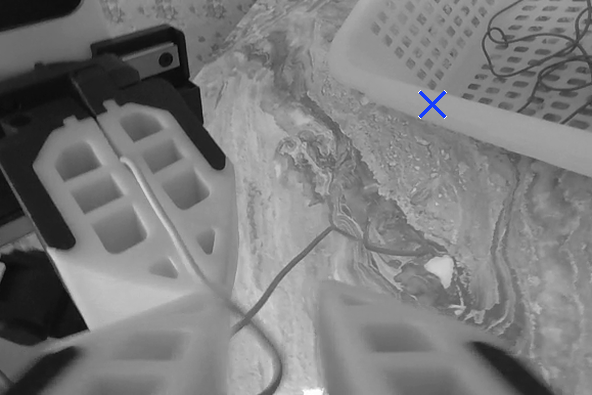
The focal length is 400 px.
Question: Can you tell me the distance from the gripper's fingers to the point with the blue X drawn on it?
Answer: Around 152 mm to the point with the blue X drawn on it.

